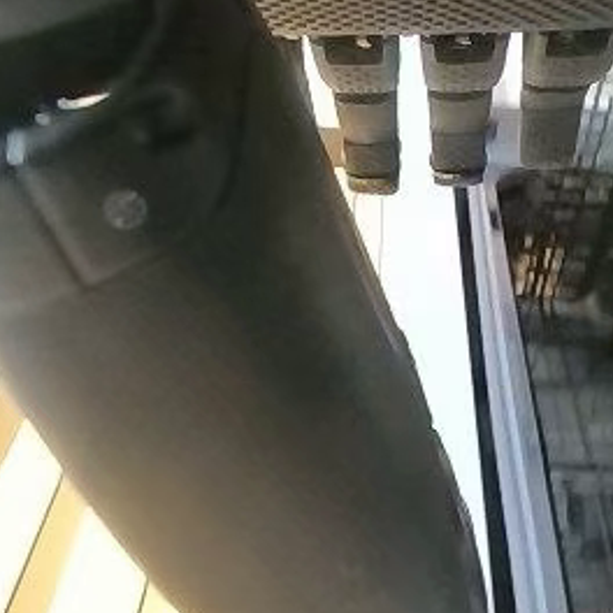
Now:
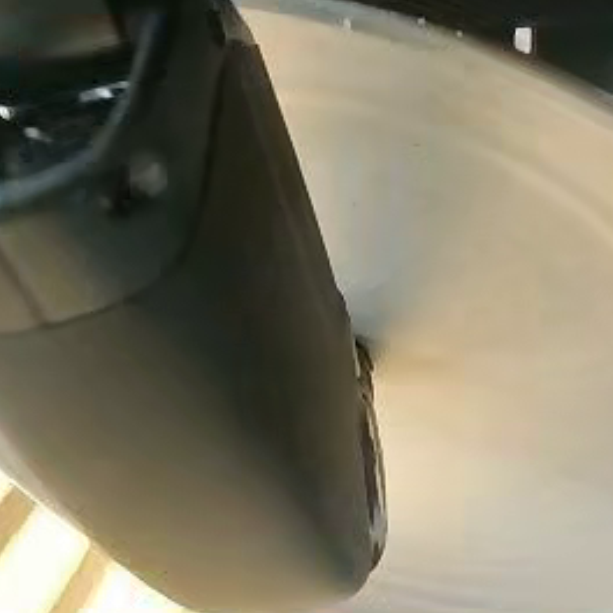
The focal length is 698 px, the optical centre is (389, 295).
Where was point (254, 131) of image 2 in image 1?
on the gripper
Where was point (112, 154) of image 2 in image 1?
on the gripper
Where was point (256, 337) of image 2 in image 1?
on the gripper
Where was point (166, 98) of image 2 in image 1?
on the gripper
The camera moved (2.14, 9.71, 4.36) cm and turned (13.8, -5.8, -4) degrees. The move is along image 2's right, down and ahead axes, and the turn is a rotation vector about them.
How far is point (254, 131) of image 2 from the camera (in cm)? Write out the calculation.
Same point in image 1: it moves with the camera, so can't triangulate
Estimated depth ≈ 5.9 cm
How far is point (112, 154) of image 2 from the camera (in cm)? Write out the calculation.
Same point in image 1: it moves with the camera, so can't triangulate
Estimated depth ≈ 5.0 cm
